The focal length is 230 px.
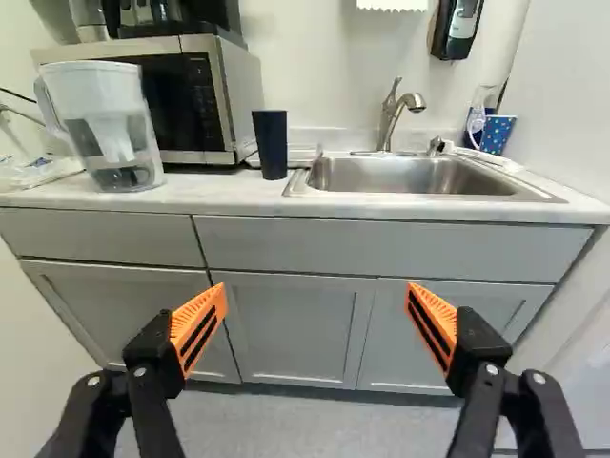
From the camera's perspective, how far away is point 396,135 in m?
0.941

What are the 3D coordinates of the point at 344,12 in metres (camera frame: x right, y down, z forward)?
(0.110, -0.796, 0.776)

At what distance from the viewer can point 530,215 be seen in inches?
18.26

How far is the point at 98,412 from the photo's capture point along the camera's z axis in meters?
0.092

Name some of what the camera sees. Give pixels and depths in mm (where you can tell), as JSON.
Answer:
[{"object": "curved faucet", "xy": [388, 113], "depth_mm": 819}, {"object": "water filter pitcher", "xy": [109, 123]}, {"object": "microwave", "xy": [198, 94], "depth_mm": 577}, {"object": "stainless-steel sink", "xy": [411, 178], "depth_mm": 889}]

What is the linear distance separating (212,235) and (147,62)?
18.09 inches

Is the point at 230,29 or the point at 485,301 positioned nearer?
the point at 485,301

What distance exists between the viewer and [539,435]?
8.0cm

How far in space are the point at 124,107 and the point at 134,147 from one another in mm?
83

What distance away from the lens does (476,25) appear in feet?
2.313

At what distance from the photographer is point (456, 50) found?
0.738 m

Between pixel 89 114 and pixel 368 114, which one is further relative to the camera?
pixel 368 114

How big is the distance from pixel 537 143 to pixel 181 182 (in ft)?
3.449

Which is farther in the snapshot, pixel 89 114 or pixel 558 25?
pixel 558 25

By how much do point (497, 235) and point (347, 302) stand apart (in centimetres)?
37.4

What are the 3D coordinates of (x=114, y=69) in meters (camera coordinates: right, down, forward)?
(-0.393, -0.340, 0.436)

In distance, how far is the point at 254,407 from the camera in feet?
2.881

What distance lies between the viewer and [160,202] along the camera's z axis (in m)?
0.512
